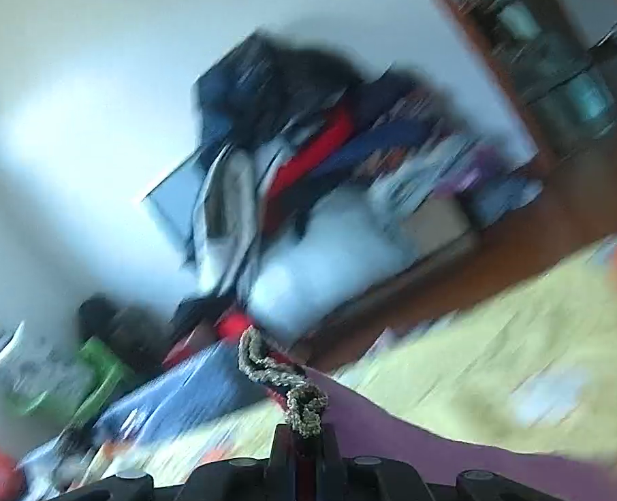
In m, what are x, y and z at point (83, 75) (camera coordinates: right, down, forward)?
(-1.163, -0.952, 2.390)

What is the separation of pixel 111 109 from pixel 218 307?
122.9 centimetres

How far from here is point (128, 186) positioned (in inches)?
103.29

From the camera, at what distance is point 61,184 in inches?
107.21

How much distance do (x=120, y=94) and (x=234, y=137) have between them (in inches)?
37.62

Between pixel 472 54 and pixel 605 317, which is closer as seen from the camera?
pixel 605 317

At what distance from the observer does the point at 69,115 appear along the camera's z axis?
251.3 centimetres

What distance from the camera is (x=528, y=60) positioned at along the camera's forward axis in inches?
127.02

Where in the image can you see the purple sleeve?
(445, 446)

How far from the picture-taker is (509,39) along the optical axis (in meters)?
3.301

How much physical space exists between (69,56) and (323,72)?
4.720 feet

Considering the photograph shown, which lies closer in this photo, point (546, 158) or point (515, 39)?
point (546, 158)

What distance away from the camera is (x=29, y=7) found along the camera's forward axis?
226.6 cm

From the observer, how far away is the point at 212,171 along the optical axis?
1.853m

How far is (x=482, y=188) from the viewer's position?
196.8 cm

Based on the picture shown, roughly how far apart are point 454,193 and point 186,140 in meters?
1.296

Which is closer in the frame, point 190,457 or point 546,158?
point 190,457

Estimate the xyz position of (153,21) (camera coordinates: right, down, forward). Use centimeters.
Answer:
(-72.3, -111.1, 218.6)
